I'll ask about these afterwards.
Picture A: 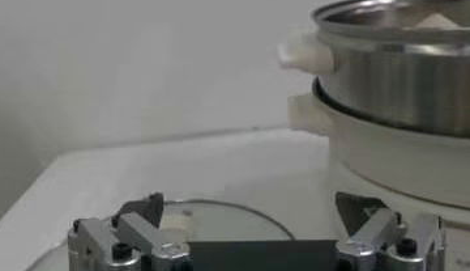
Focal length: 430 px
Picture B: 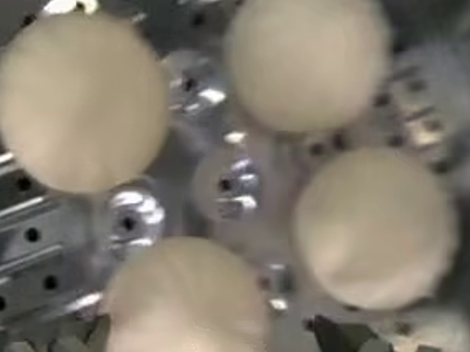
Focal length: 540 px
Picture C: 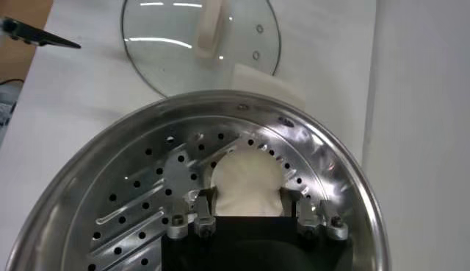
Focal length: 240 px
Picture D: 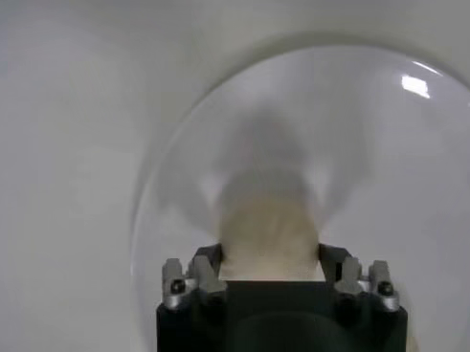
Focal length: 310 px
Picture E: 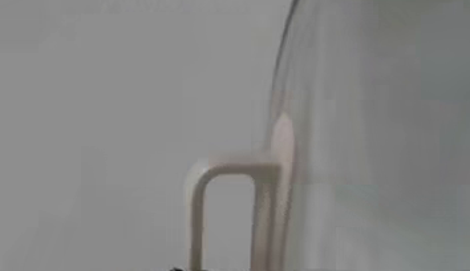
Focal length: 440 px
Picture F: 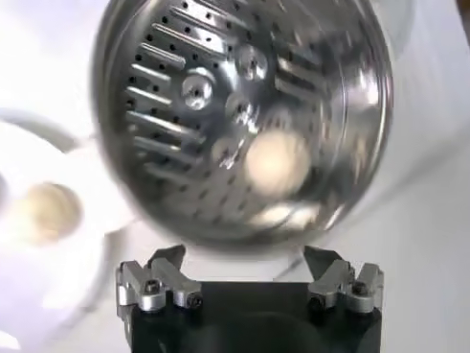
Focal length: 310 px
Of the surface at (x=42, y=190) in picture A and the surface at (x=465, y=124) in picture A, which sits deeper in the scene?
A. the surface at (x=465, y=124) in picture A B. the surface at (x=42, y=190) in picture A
B
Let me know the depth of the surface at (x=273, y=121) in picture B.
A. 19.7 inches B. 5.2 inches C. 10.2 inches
C
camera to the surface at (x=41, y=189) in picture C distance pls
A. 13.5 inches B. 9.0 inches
A
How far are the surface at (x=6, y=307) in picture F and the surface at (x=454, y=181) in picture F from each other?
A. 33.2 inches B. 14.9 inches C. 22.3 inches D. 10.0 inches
A
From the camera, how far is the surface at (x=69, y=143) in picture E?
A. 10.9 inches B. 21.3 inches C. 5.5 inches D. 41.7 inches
B
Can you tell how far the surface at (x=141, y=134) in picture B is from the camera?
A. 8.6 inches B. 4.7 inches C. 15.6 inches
A
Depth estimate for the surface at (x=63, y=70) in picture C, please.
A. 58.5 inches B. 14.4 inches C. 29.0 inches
B
